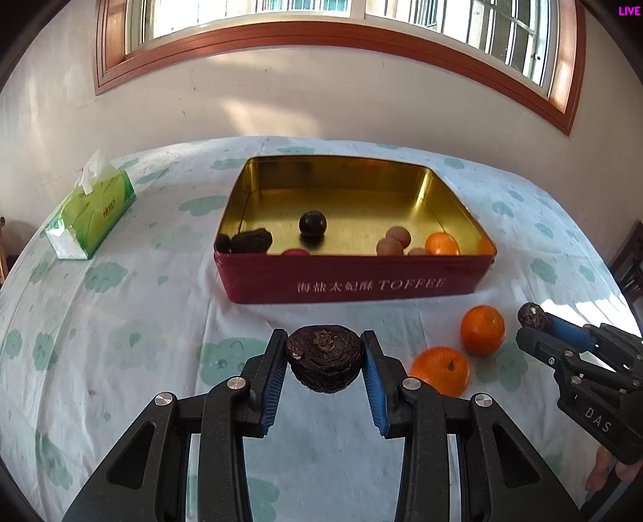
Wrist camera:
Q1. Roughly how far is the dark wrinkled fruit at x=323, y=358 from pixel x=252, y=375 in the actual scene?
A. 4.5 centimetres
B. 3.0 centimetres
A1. B

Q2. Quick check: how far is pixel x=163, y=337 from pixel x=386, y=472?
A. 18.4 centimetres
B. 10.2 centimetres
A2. A

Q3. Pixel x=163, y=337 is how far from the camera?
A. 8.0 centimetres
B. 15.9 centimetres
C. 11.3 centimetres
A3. B

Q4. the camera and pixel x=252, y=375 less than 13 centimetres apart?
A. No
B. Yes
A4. B

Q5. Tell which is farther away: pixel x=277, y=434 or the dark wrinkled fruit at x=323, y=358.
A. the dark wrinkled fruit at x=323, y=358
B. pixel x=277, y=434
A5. B

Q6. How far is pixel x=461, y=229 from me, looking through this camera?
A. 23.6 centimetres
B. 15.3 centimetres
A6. A

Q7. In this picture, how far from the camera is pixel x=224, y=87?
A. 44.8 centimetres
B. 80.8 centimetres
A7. A

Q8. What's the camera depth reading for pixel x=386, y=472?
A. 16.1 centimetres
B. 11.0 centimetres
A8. B

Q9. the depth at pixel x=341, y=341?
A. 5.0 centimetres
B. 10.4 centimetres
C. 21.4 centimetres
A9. B

